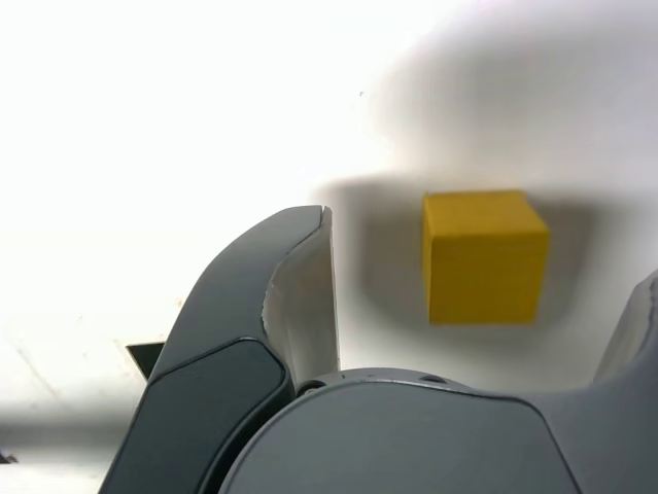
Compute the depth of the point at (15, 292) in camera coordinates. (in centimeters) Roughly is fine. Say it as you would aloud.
twenty-four centimetres
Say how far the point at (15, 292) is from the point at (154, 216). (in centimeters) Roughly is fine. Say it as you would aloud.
eleven centimetres
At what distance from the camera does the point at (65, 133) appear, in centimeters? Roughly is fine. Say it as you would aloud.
eighteen centimetres
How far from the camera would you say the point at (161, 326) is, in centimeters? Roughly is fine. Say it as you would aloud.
twenty-three centimetres
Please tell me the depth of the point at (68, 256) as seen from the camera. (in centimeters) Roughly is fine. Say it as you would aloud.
twenty-two centimetres
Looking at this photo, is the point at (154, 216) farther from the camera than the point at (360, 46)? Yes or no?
yes
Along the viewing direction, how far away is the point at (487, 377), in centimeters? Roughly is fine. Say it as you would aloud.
twenty-two centimetres
